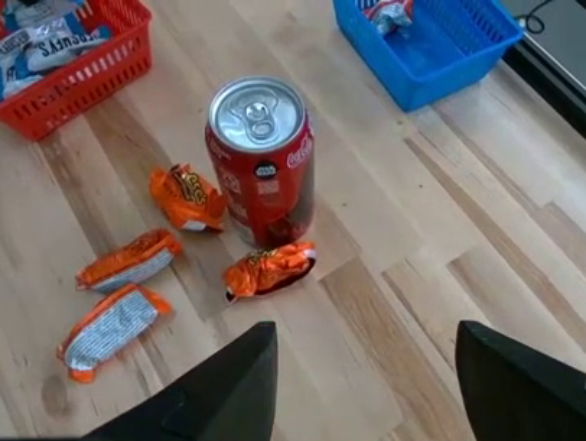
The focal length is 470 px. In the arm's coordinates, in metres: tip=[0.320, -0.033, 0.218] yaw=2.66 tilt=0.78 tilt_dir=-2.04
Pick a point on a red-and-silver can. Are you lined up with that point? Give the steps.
Red-and-silver can: at (257, 130)
Going straight down, the gripper lands at: (348, 426)
Error right in the picture ~ -0.054 m
Error up in the picture ~ 0.146 m
Picture right, in the arm's axes = (cos(yaw), sin(yaw)) = (cos(2.66), sin(2.66)) = (-0.886, 0.463)
Picture up, in the arm's axes = (-sin(yaw), cos(yaw)) = (-0.463, -0.886)
Move = error right * picture right + error up * picture up = -0.054 * (-0.886, 0.463) + 0.146 * (-0.463, -0.886) = (-0.020, -0.154) m
New position = tip + move = (0.320, -0.033) + (-0.020, -0.154) = (0.300, -0.187) m
Distance to move = sqrt((-0.020)**2 + (-0.154)**2) = 0.155 m
Lined up (within 0.02 m)? 0.155 >= 0.02, so no
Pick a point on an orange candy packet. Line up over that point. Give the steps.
Orange candy packet: at (191, 201)
Going straight down, the gripper lands at: (348, 426)
Error right in the picture ~ -0.117 m
Error up in the picture ~ 0.155 m
Picture right, in the arm's axes = (cos(yaw), sin(yaw)) = (cos(2.66), sin(2.66)) = (-0.886, 0.463)
Picture up, in the arm's axes = (-sin(yaw), cos(yaw)) = (-0.463, -0.886)
Move = error right * picture right + error up * picture up = -0.117 * (-0.886, 0.463) + 0.155 * (-0.463, -0.886) = (0.032, -0.192) m
New position = tip + move = (0.320, -0.033) + (0.032, -0.192) = (0.352, -0.225) m
Distance to move = sqrt(0.032**2 + (-0.192)**2) = 0.195 m
Already lined up (within 0.02 m)? 0.195 >= 0.02, so no
